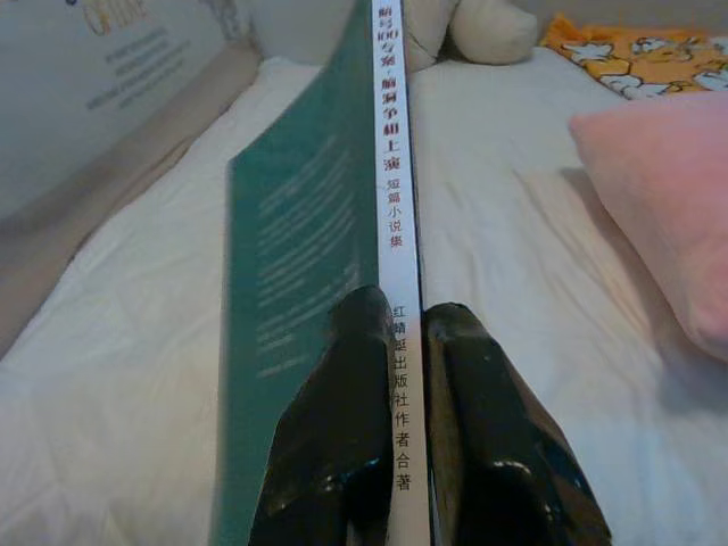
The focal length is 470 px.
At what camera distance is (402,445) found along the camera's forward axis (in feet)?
0.287

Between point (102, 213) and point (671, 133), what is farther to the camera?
point (102, 213)

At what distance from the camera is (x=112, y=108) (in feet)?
2.178

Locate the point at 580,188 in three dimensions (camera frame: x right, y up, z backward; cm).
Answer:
(28.7, 11.7, -61.5)

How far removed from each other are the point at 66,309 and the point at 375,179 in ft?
1.550

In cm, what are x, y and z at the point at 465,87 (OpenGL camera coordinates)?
(20.8, 39.5, -96.3)

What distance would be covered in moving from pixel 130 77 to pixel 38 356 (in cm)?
48.3

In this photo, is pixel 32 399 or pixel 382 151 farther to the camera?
pixel 32 399

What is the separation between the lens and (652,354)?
0.388 m

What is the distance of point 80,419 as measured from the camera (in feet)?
1.198

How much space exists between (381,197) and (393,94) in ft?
0.098

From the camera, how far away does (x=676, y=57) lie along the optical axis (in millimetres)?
1031

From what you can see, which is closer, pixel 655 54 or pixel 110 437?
pixel 110 437

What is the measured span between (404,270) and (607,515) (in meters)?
0.307

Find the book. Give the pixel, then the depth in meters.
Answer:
(393,205), 0.111 meters

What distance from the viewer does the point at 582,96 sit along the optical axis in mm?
889

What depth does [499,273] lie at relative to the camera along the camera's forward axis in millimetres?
485

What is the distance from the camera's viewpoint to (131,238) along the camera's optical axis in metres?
0.574
